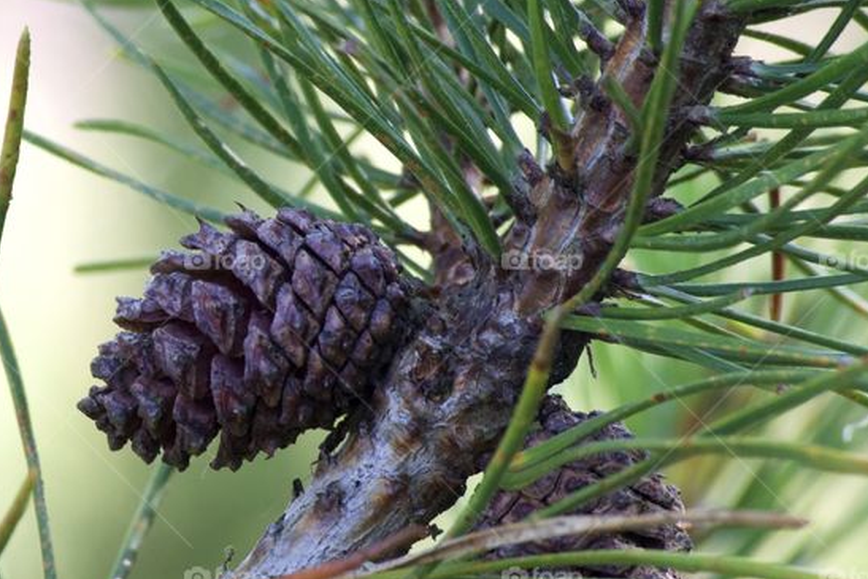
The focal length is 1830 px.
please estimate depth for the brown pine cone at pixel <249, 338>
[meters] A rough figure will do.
0.21

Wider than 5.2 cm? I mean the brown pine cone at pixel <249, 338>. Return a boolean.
False

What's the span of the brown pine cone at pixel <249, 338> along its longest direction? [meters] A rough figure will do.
0.04

